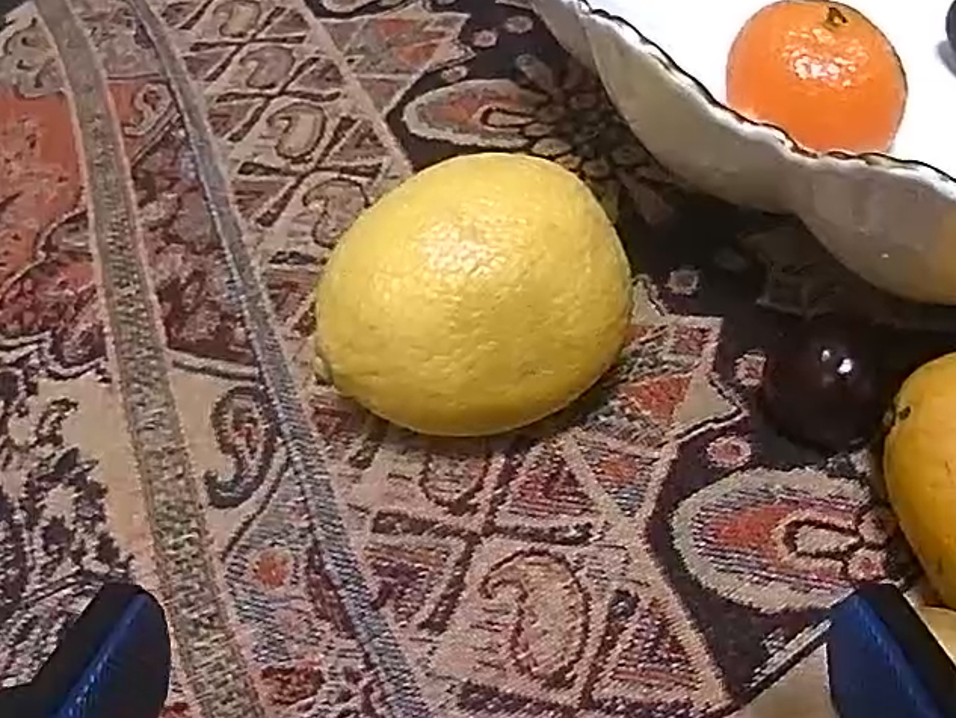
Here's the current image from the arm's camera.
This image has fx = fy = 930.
Operator: Someone meant to say 'the right one' of the small orange at (814, 68) and the yellow fruit at (471, 301), as the camera sees them, but said 'the left one' by mistake. Which did they intend, the small orange at (814, 68) or the yellow fruit at (471, 301)?
Robot: the small orange
Operator: A person stands opposite the camera, facing it. Is 'reach right from the small orange at (814, 68)' the right advice for getting the yellow fruit at (471, 301)?
Robot: yes
